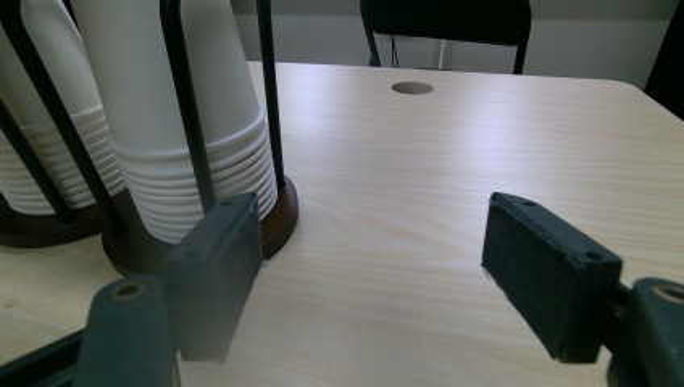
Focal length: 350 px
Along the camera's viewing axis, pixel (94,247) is 0.195 m out.
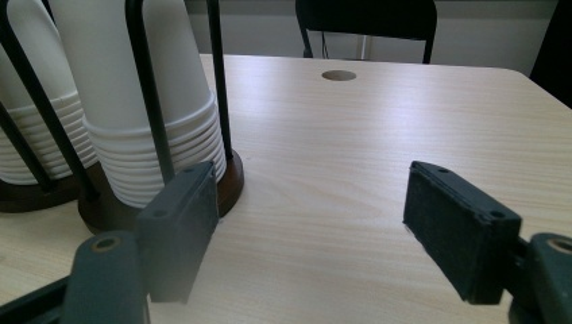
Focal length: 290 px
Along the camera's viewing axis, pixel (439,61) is 1.395 m out.
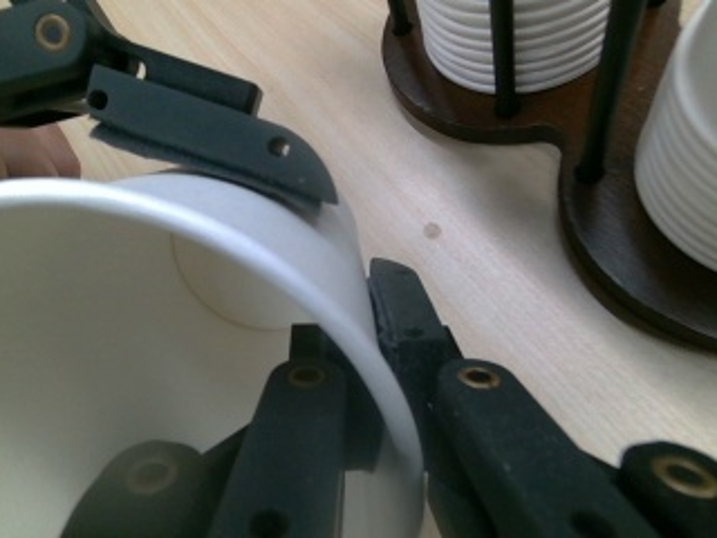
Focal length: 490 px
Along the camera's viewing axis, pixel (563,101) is 0.177 m out.
